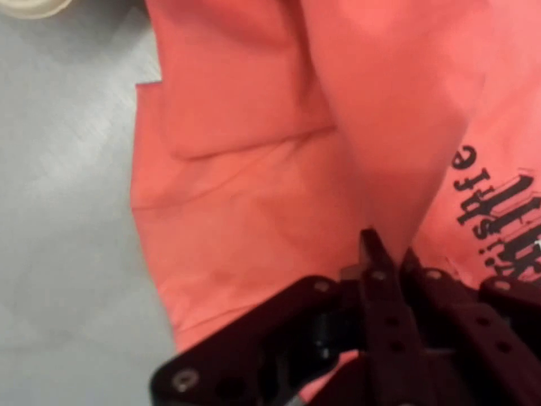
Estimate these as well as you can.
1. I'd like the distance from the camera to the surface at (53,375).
approximately 11.5 inches
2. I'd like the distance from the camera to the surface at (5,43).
approximately 9.3 inches
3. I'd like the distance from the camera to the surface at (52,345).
approximately 11.3 inches
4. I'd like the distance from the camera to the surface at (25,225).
approximately 10.4 inches
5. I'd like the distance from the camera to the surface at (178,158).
approximately 8.6 inches
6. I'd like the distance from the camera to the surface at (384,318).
approximately 3.8 inches
